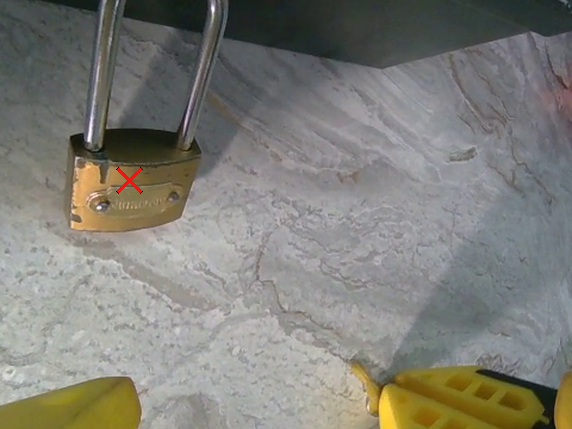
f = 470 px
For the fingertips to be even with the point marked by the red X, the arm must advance 36 mm.
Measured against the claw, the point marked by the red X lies left.
